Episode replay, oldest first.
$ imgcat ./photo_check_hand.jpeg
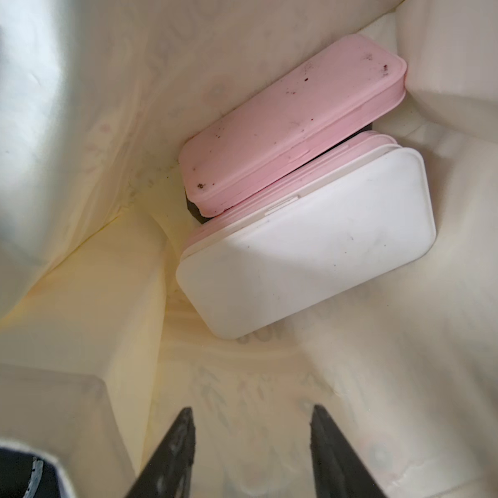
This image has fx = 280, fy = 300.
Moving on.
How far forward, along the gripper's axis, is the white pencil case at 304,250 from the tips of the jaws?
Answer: 13.5 cm.
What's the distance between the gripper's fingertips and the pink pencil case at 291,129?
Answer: 19.9 cm.
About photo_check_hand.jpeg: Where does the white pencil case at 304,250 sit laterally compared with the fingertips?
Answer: Right: 4.6 cm.
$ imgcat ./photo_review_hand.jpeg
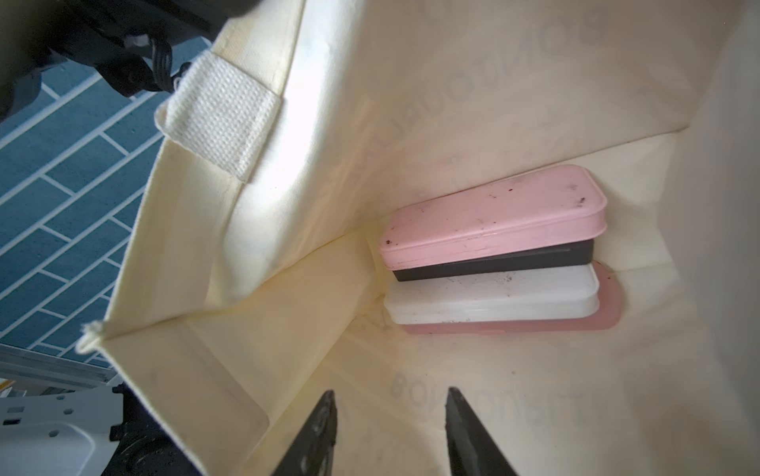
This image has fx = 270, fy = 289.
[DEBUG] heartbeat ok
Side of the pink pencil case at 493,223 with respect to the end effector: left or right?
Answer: Right.
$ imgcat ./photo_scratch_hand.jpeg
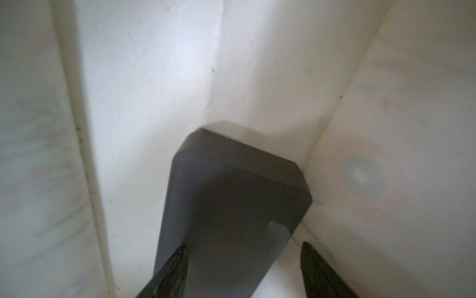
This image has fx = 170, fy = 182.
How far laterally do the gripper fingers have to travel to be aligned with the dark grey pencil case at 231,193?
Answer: Left: 0.5 cm.
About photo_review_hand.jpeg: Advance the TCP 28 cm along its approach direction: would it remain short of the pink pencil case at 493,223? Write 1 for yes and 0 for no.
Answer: 0
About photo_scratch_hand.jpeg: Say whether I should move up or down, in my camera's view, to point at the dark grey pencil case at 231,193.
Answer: Up.
